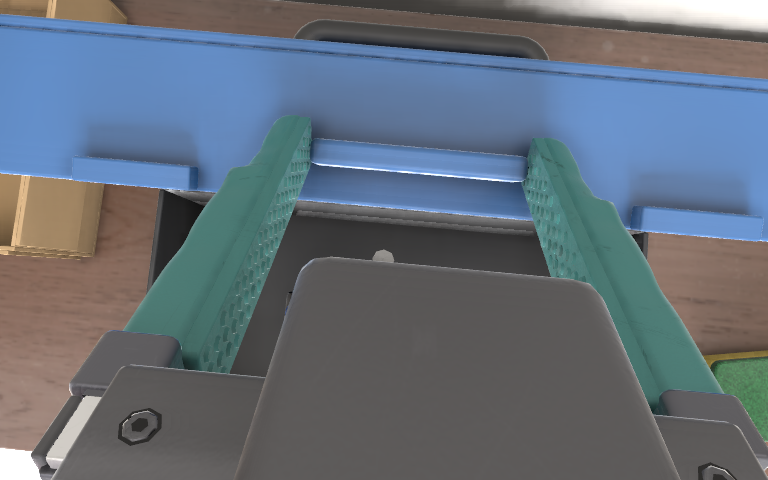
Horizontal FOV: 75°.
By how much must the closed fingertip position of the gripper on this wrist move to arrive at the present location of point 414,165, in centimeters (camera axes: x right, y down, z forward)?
(-0.2, 0.6, -0.7)

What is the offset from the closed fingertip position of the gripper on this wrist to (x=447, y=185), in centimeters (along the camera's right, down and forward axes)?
(1.0, 1.1, 0.7)

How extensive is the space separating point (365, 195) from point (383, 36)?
0.111 m

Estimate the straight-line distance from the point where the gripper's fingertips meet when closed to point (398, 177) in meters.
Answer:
0.013

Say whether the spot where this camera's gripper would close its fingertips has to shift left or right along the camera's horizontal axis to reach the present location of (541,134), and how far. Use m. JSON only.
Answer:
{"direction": "right", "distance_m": 0.042}

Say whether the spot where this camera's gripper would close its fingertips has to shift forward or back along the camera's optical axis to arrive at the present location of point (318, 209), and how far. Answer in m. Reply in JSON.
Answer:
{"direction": "forward", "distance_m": 0.215}

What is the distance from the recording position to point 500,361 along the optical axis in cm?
4.1

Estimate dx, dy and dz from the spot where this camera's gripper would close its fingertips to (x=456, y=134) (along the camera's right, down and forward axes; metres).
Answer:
(0.013, -0.006, 0.005)

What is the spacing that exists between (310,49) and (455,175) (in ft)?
0.216

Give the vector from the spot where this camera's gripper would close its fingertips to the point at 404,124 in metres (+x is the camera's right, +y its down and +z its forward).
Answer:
(-0.004, -0.010, 0.005)

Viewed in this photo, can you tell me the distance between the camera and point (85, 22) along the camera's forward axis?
0.170 metres

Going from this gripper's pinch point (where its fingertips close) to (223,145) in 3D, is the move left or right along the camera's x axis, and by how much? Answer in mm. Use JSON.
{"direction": "left", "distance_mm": 67}

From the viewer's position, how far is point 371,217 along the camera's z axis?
1.314ft

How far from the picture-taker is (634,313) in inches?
3.70

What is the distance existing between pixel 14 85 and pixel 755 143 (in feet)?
0.834

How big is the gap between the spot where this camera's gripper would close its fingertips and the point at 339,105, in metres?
0.032

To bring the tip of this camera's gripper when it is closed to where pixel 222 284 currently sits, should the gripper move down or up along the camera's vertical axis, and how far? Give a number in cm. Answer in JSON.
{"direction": "down", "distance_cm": 3.8}

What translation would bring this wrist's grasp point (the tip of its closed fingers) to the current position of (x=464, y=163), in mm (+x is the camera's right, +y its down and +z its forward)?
(14, 6, -8)

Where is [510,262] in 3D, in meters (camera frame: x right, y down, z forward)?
(0.109, 0.019, 0.432)

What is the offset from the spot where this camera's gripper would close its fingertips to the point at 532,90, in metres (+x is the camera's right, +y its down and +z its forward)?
(0.039, -0.021, 0.003)
